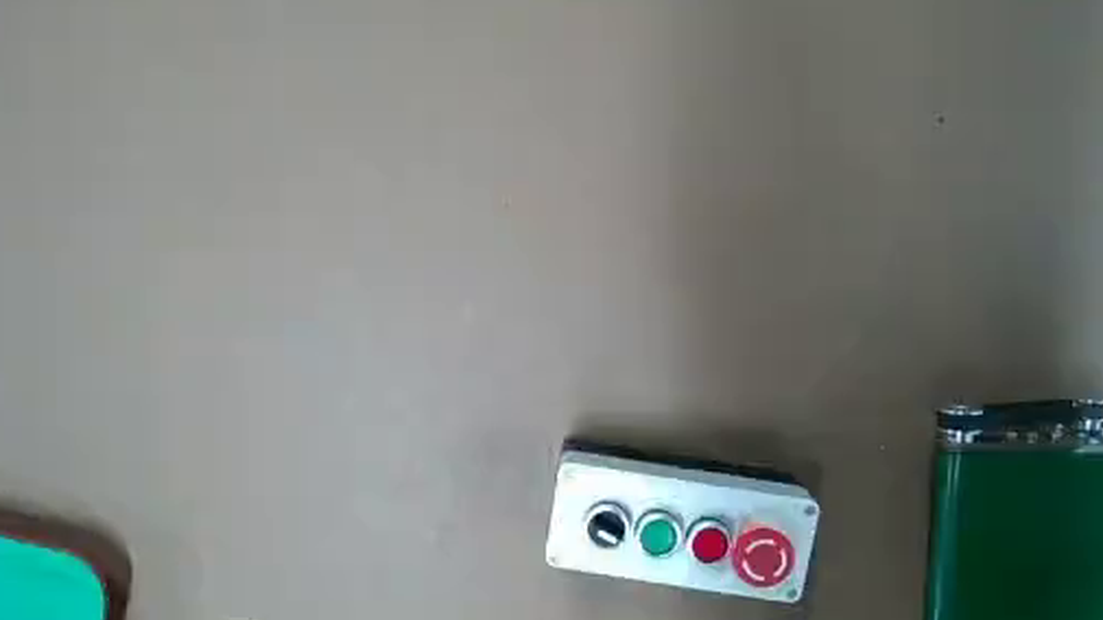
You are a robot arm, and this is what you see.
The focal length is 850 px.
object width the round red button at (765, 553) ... 4 centimeters
